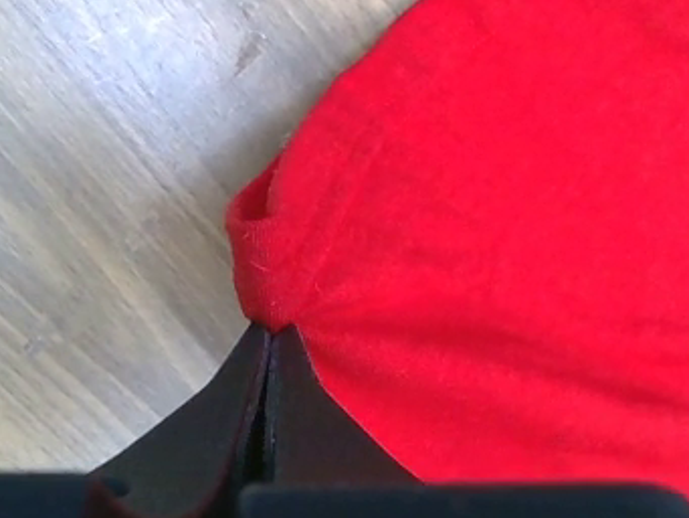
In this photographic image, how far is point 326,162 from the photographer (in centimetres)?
22.9

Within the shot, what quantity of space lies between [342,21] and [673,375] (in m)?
0.16

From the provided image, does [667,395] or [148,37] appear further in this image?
[667,395]

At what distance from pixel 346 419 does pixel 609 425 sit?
19.3cm

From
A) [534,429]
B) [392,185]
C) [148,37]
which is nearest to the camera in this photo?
[148,37]

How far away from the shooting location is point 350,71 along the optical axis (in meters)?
0.23

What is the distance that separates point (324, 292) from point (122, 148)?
70mm

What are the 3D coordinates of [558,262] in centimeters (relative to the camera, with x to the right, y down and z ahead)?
(6.8, 0.1, 25.6)

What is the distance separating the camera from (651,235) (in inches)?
10.45

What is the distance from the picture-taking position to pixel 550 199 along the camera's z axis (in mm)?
252

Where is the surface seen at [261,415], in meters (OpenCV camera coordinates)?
(-0.011, 0.020, 0.103)

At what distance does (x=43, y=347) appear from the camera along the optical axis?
0.21 metres

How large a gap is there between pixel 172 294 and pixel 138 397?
0.03m

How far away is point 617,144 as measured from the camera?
256mm

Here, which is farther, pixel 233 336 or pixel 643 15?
pixel 643 15

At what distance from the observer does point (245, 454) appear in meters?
0.09

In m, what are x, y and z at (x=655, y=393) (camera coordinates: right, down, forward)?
(0.105, 0.045, 0.272)

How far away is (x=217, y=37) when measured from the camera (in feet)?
0.71

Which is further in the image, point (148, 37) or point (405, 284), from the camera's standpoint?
point (405, 284)

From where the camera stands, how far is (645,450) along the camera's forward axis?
272 millimetres

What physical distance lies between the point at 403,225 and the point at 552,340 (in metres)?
0.06

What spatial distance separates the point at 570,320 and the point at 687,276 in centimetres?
4.7

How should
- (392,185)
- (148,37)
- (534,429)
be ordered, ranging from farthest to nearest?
(534,429), (392,185), (148,37)
